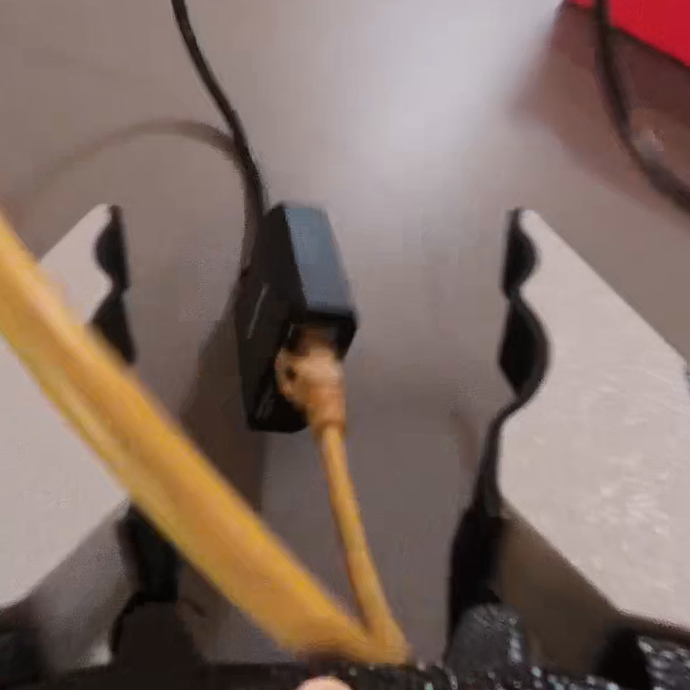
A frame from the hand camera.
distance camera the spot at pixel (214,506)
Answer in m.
0.068
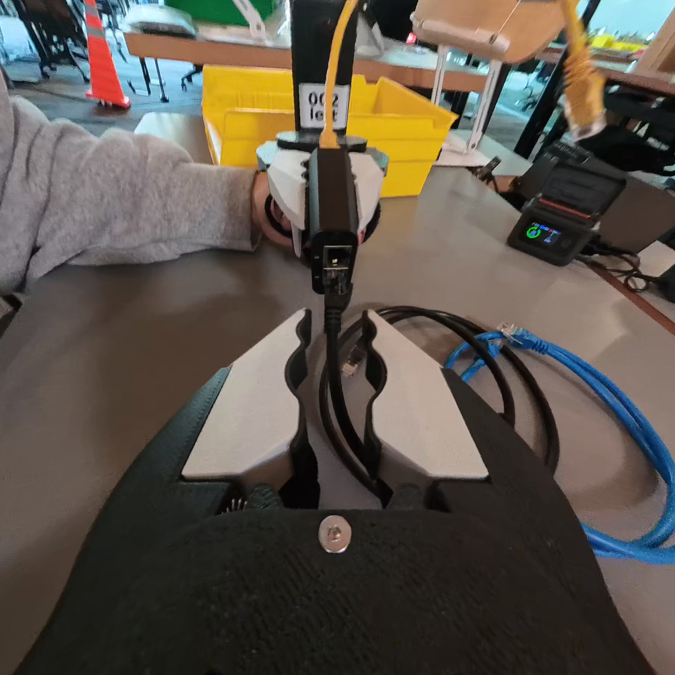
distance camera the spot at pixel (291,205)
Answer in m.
0.146
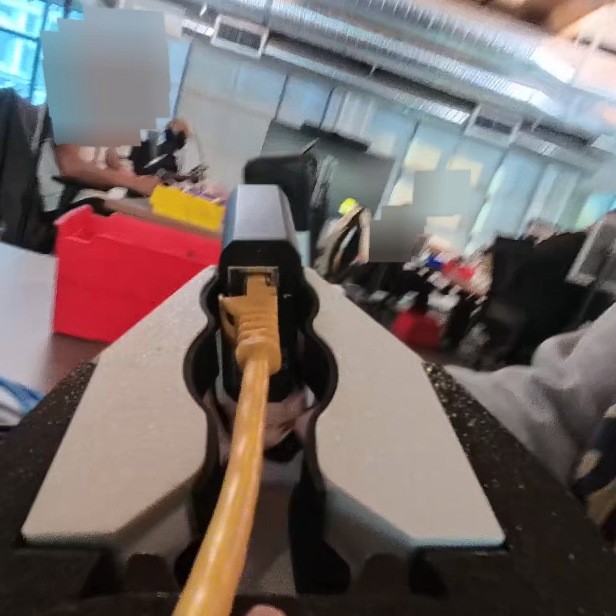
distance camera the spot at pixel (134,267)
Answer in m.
0.395
